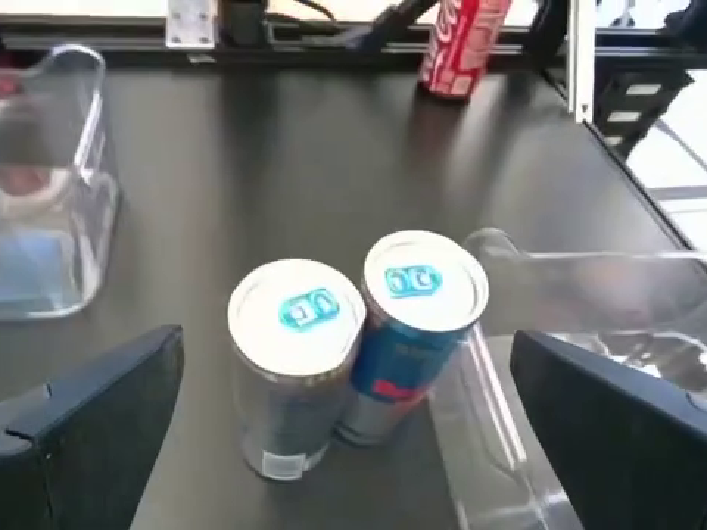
With a reach of 5 inches from the fingertips, would the gripper be able to touch the blue Red Bull can at [424, 281] without moving the arm?
a: No b: Yes
b
To reach the blue Red Bull can at [424, 281], does the silver can at [296, 311] need to go left or right, judging by the image?
a: left b: right
b
Would going 1 inch forward leave the gripper's fingertips short of the silver can at [296, 311]?
a: Yes b: No
a
